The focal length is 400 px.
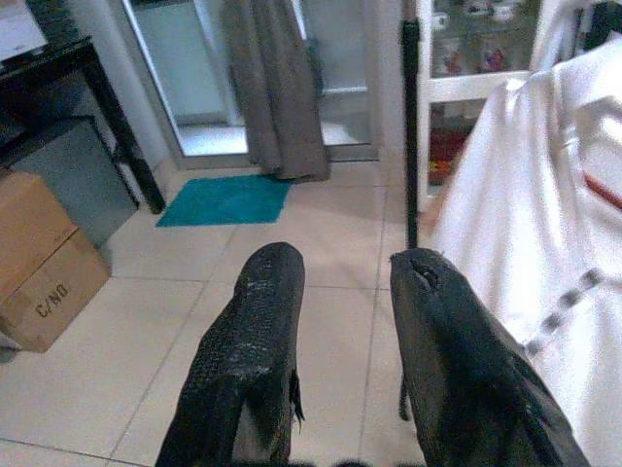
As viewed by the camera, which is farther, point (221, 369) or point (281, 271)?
point (281, 271)

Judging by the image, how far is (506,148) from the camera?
1.147 feet

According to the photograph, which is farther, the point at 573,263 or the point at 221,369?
the point at 573,263

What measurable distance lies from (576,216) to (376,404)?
728 millimetres

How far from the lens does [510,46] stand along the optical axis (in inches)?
39.14

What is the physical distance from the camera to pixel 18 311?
1.092m

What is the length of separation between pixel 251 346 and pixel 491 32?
46.12 inches

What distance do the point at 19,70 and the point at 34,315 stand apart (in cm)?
68.4

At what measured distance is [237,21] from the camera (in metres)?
1.243

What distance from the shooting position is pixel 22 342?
1125mm

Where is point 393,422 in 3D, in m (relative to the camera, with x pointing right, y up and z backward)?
(0.173, -0.419, -0.871)

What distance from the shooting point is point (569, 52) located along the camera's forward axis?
0.636 m

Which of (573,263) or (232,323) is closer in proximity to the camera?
(232,323)

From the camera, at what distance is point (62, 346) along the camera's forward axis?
1.167m

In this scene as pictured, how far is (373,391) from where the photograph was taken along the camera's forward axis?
0.924 meters

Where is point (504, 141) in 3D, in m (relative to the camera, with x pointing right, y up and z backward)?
(0.169, 0.081, -0.352)

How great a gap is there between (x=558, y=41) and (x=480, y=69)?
1.328ft
